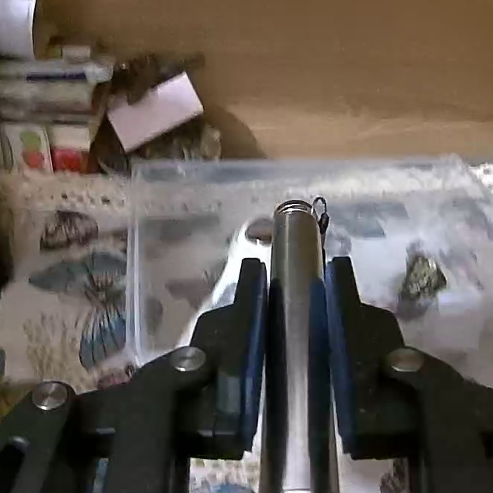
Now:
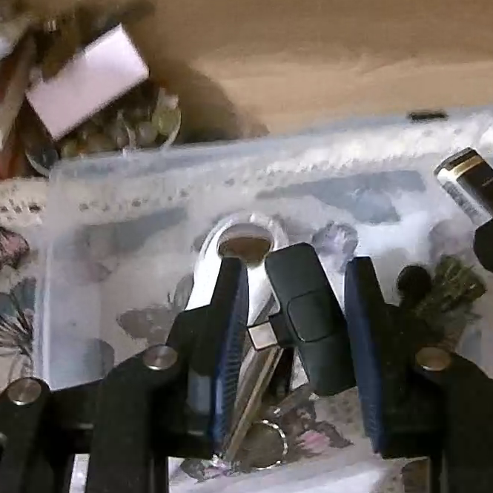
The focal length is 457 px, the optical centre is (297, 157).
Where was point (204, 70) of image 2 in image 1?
[240, 116]
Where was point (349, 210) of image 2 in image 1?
[346, 226]
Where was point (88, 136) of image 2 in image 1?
[150, 153]
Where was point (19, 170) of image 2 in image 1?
[94, 171]
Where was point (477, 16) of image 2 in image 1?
[460, 83]
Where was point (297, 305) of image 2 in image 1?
moved
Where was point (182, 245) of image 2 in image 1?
[216, 240]
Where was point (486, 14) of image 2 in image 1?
[468, 82]
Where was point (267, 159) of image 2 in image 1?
[285, 184]
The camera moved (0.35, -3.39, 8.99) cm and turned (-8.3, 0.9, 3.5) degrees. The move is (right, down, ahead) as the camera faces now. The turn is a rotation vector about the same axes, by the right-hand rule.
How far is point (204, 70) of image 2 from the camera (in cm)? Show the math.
Same point in image 1: (240, 116)
Lens distortion: small
With the camera's turn undone = (240, 116) rotated by (8.3, -0.9, -3.5) degrees = (227, 52)
Disparity in x = 227 - 204 = 23 px
Pixels from centre = 227 - 297 = -70 px
Depth = (focal length · move right - pixels from centre · move ahead) / disparity = (457 · 0.35 - (-70) · 8.99) / 23 = (159.95 - (-629.3)) / 23 = 789.25 / 23 = 34.3 cm
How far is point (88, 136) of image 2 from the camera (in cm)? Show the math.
Same point in image 1: (150, 153)
Lens distortion: too large to triangulate
Depth ≈ 25.4 cm
